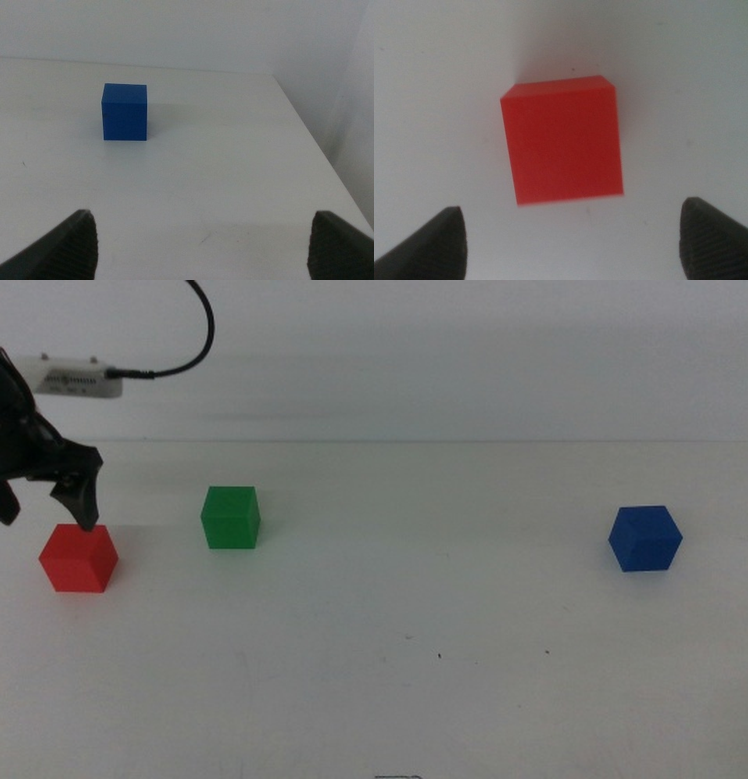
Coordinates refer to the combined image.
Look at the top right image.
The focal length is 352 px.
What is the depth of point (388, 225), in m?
0.21
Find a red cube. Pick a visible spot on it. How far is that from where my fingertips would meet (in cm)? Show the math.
Where the fingertips would meet: at (579, 226), depth: about 11.9 cm
Red cube: at (563, 140), depth: about 14.3 cm
Ahead = object depth - fingertip depth = 14.3 - 11.9 = 2.4 cm
Right of the fingertips: about -0.5 cm
Down from the fingertips: about -2.9 cm
Distance = sqrt(ahead^2 + right^2 + down^2) = sqrt(2.4^2 + (-0.5)^2 + (-2.9)^2) = 3.8 cm
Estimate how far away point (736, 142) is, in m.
0.20
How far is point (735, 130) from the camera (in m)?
0.20
